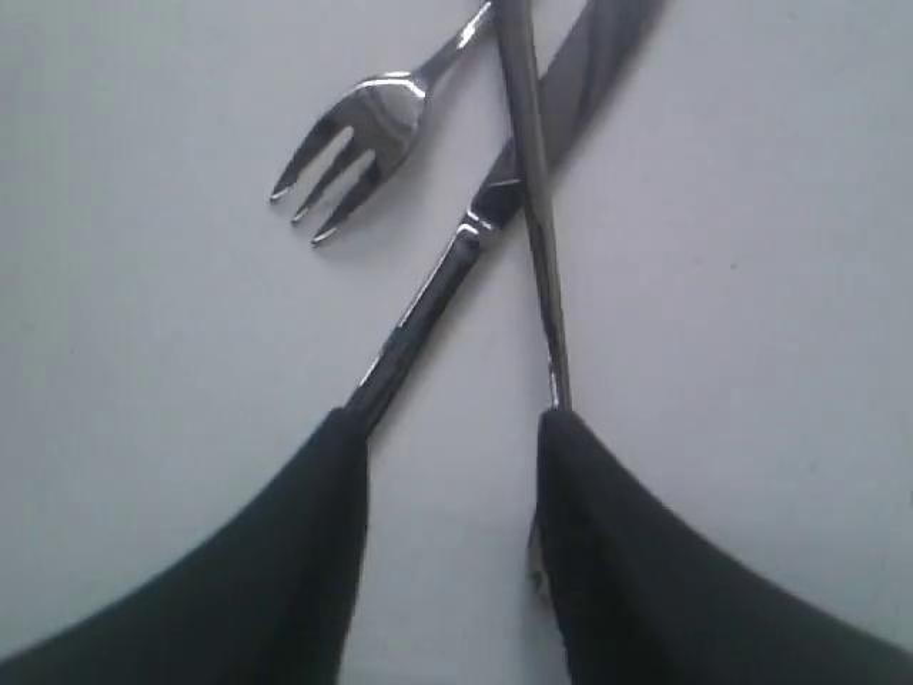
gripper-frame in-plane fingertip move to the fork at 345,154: 3 centimetres left and 5 centimetres up
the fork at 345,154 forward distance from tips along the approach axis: 10 centimetres
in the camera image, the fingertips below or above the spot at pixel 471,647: above
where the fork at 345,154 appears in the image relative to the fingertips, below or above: above
